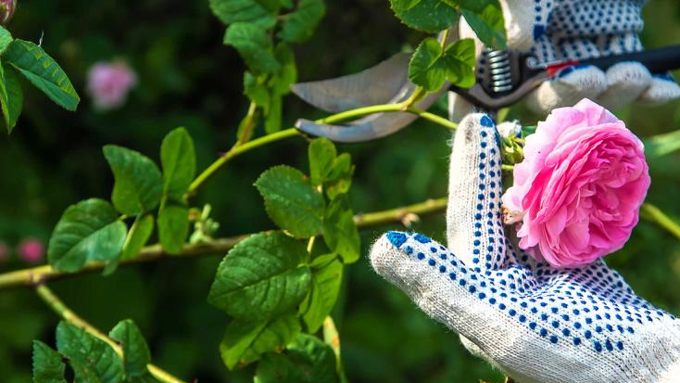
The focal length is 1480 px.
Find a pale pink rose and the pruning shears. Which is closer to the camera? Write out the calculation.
Pale pink rose: pixel (577, 186), depth ~ 63.1 cm
Pruning shears: pixel (498, 63), depth ~ 71.8 cm
Compare the depths: 63.1 < 71.8
Closer: pale pink rose
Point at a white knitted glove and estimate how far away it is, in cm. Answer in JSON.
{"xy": [562, 323], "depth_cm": 61.8}
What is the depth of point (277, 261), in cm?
67.0
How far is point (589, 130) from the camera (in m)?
0.627
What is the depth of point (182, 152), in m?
0.712
